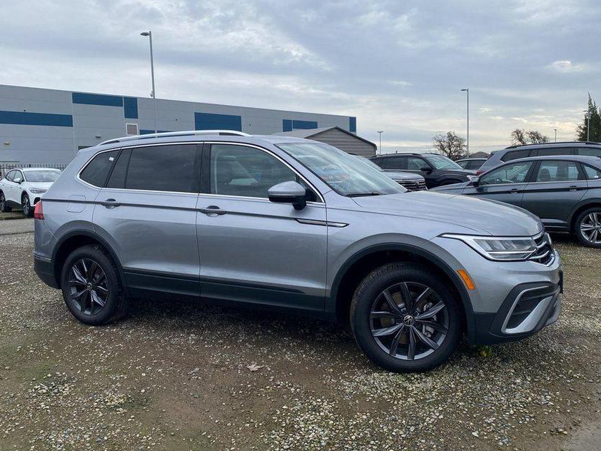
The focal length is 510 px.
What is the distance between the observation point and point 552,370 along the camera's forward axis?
11.7ft

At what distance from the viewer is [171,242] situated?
429 cm

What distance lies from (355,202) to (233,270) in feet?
3.66

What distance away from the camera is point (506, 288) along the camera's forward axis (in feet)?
10.5

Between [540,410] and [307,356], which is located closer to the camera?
[540,410]

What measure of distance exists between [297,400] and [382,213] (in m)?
1.38

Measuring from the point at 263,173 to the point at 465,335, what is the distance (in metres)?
2.08

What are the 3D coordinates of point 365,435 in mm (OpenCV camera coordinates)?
(362, 1176, 2844)

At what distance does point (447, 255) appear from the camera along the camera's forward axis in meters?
3.31

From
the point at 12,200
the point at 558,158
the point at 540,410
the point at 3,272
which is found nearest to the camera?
the point at 540,410

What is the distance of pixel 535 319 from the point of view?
3318 mm

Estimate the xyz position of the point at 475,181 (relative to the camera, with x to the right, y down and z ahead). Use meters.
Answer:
(3.15, -0.79, 9.10)

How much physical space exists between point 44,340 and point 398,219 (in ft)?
10.7

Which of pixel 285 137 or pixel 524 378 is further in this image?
pixel 285 137

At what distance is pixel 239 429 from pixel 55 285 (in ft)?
9.58

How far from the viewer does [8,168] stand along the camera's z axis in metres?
30.6

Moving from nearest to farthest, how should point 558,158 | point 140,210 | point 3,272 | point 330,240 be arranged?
point 330,240 → point 140,210 → point 3,272 → point 558,158

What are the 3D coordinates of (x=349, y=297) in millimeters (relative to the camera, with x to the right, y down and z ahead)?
(366, 542, 3805)

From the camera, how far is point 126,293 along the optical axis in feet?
15.2

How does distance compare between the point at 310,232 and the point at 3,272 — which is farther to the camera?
the point at 3,272

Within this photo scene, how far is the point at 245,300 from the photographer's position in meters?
4.02

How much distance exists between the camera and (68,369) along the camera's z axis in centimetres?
386

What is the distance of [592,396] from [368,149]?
35573mm
